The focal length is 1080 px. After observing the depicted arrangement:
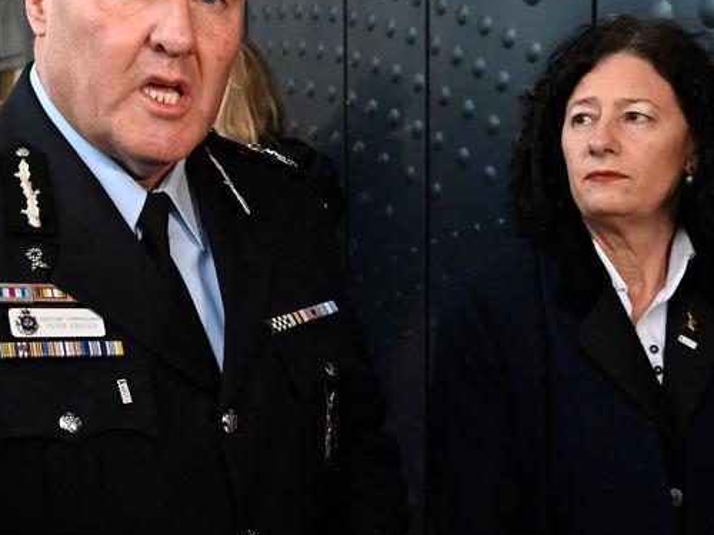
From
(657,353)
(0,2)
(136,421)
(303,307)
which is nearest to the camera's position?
(136,421)

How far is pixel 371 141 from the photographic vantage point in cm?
376

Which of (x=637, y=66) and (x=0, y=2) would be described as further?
(x=0, y=2)

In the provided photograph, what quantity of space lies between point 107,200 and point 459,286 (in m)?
0.83

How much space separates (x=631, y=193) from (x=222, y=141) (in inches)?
29.9

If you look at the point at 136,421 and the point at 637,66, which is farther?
the point at 637,66

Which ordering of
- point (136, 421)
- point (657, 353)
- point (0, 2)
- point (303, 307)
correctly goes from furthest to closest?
1. point (0, 2)
2. point (657, 353)
3. point (303, 307)
4. point (136, 421)

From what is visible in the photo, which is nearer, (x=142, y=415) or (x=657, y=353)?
(x=142, y=415)

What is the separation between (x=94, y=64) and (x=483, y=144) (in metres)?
2.15

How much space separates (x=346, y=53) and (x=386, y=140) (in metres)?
0.40

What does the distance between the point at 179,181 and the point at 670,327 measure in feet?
3.02

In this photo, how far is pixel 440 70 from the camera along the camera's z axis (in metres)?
3.43

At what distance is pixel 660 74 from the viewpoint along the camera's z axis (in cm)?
202

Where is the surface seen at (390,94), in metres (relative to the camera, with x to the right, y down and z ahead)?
(0.11, -0.58, 3.66)

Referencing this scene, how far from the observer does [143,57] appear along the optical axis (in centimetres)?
124

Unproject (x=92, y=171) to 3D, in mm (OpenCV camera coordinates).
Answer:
(-326, -118, 1307)

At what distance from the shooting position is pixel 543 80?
2.17 meters

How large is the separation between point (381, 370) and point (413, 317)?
12.0 inches

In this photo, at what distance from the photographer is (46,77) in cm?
131

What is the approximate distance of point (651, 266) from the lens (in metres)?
1.99

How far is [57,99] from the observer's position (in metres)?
1.31

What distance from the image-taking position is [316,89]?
4039mm

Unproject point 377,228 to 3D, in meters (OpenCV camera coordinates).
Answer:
(0.07, -0.13, 3.76)
